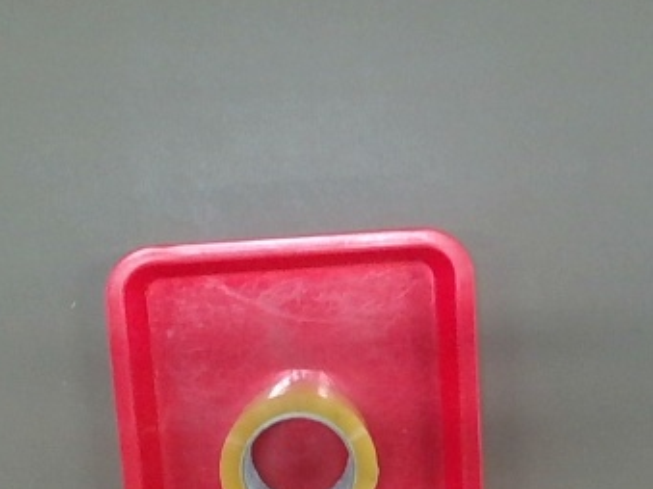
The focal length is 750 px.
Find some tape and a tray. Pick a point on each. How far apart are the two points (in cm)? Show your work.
Tape: at (299, 476), depth ~ 58.0 cm
Tray: at (164, 445), depth ~ 57.5 cm
Offset across the image ~ 10.7 cm
Depth offset = 58.0 - 57.5 = 0.5 cm
Straight-line distance = sqrt(offset across the image**2 + depth offset**2) = sqrt(10.7**2 + 0.5**2) = 10.7 cm
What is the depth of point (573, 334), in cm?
57.1
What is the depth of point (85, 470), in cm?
57.9
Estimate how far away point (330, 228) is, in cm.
56.0
